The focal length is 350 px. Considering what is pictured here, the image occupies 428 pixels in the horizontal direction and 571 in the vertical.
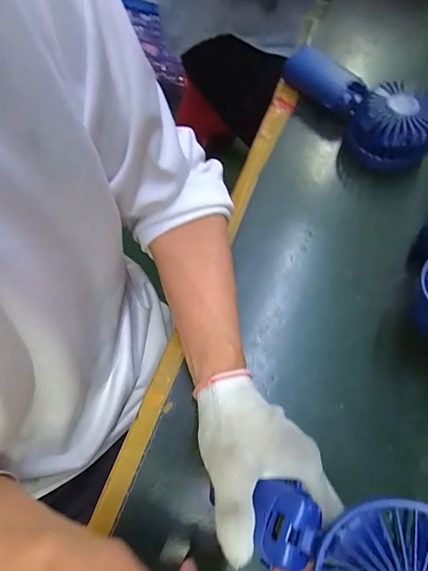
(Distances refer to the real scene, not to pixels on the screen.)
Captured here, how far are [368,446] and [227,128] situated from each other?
774mm

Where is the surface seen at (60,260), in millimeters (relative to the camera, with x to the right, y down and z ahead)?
(-102, -15, 231)

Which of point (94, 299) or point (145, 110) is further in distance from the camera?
point (94, 299)

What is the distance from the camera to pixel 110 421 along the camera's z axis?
1.292ft

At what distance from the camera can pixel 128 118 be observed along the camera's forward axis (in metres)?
0.239

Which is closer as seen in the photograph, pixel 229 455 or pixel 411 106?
pixel 229 455

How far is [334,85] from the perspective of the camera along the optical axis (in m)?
0.412

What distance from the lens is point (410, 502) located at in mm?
163

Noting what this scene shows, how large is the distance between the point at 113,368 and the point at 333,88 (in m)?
0.390

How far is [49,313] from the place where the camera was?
244mm

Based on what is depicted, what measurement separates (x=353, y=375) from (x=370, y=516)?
0.526 feet

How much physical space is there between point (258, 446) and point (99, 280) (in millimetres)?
177

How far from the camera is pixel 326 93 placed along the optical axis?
41.7cm

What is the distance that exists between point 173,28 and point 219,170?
540mm

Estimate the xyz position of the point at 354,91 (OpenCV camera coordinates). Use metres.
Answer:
(0.147, -0.200, 0.398)

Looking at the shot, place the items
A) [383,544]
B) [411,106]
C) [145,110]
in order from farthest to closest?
[411,106]
[145,110]
[383,544]

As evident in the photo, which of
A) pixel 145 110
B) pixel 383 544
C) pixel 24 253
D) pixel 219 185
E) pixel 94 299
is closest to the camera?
pixel 383 544

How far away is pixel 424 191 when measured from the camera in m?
0.379

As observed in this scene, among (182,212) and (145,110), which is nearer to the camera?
(145,110)

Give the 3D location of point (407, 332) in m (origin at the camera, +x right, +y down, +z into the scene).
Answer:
(0.187, 0.048, 0.333)

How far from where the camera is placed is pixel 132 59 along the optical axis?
0.746 ft

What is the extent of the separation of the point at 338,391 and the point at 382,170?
0.236 metres

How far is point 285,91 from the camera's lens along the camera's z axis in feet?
1.435
